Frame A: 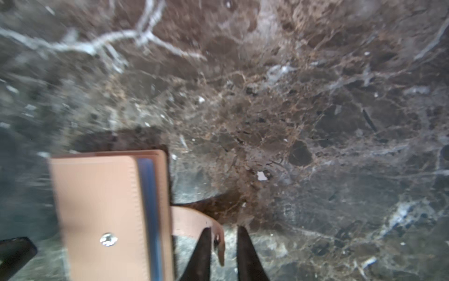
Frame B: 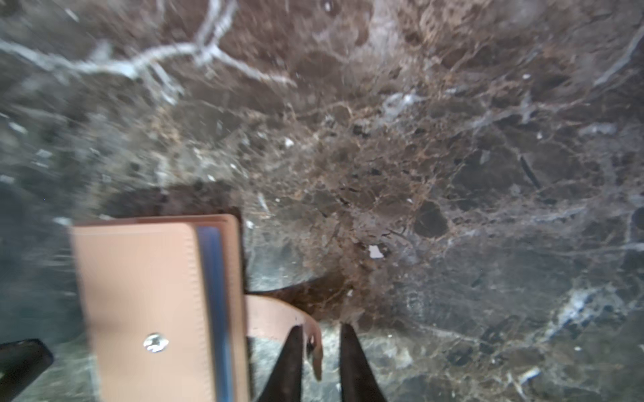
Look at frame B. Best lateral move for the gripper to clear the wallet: right.
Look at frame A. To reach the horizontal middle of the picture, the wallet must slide right.
